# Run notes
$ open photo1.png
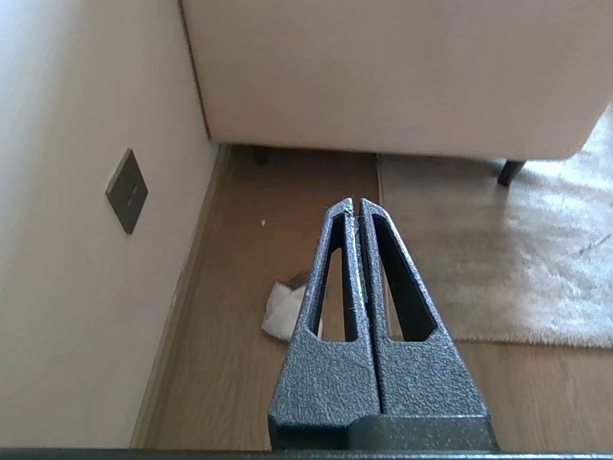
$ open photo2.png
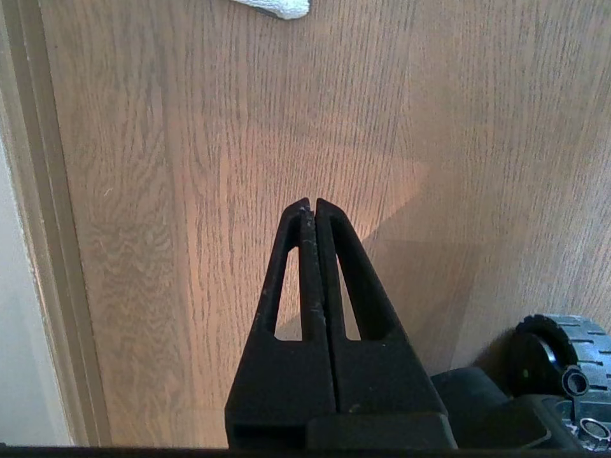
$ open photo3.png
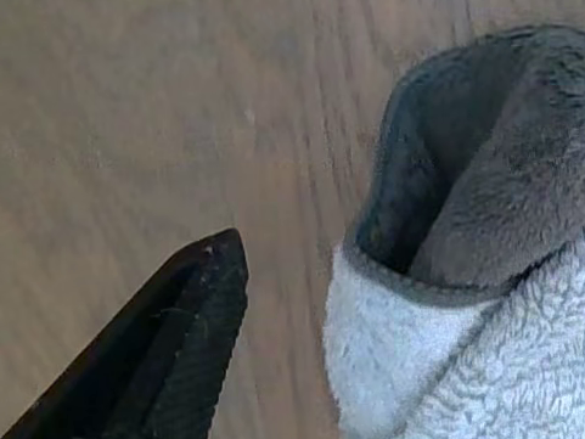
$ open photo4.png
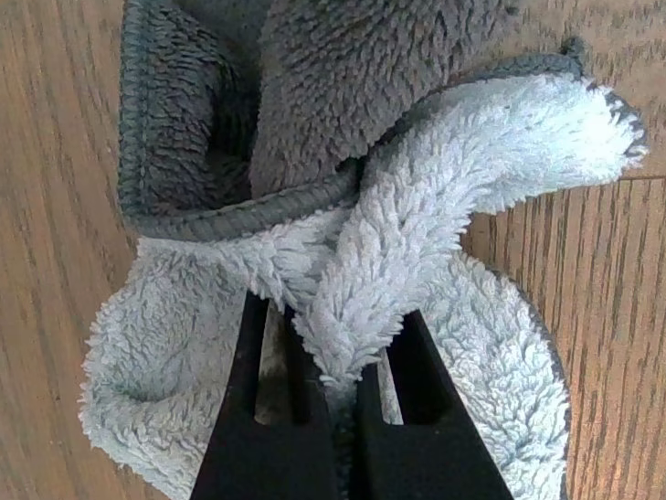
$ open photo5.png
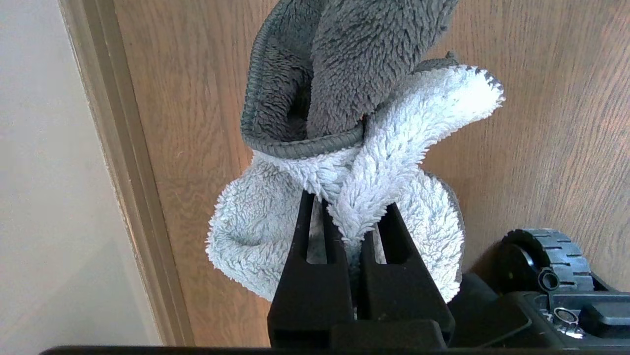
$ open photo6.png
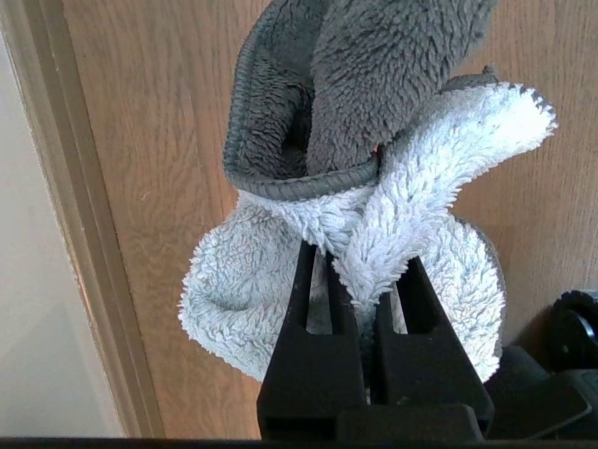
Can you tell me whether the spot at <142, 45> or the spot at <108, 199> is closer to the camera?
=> the spot at <142, 45>
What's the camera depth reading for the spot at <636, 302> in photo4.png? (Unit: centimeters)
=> 14.9 cm
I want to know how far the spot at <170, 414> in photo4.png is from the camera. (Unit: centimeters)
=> 12.3 cm
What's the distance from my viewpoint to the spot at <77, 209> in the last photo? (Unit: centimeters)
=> 43.5 cm
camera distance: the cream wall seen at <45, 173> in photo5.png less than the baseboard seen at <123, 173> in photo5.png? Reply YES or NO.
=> YES
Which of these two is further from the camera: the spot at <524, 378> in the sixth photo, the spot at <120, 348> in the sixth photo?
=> the spot at <120, 348> in the sixth photo
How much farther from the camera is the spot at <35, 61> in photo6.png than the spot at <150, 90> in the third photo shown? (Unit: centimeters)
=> 13.7 cm
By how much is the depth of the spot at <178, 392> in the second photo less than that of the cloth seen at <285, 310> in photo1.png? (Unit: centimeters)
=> 20.6 cm
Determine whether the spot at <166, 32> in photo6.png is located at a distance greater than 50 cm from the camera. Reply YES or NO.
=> NO
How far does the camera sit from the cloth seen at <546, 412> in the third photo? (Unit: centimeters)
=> 17.8 cm
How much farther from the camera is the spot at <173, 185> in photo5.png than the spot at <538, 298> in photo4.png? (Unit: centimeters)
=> 35.5 cm
